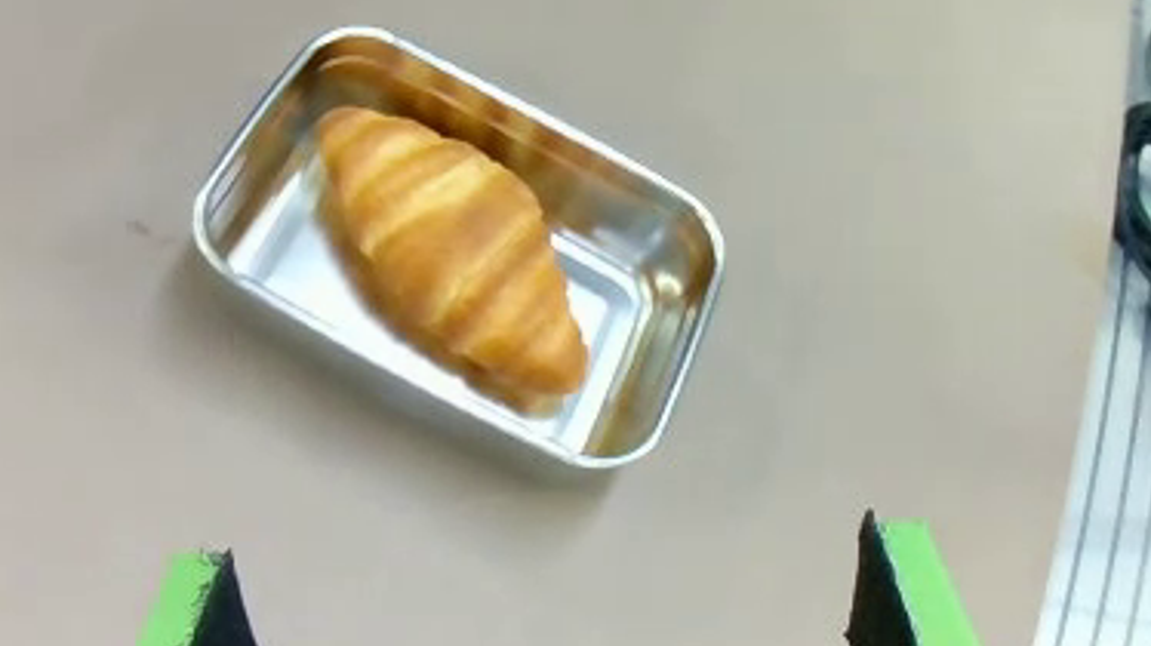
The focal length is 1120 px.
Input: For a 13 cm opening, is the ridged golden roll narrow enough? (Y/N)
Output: Y
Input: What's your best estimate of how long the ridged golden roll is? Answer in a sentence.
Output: My estimate is 12.7 cm.
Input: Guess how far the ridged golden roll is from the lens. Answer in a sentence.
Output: I'd estimate 41.5 cm.
